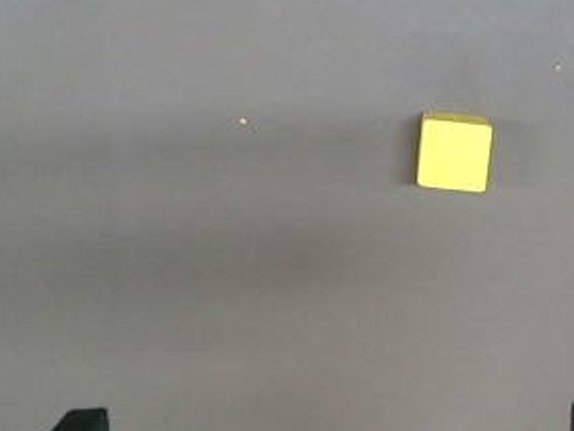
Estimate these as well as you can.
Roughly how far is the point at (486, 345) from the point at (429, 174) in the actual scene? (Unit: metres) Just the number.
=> 0.168
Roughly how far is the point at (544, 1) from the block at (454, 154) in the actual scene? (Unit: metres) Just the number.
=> 0.137
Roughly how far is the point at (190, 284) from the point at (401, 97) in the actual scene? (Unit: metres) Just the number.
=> 0.232
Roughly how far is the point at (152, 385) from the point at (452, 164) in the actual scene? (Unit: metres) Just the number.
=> 0.324
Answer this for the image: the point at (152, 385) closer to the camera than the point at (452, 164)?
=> No
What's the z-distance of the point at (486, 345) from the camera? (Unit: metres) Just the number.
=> 0.636
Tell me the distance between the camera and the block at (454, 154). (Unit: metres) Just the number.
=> 0.551
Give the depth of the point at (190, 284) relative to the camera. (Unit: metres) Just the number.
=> 0.664
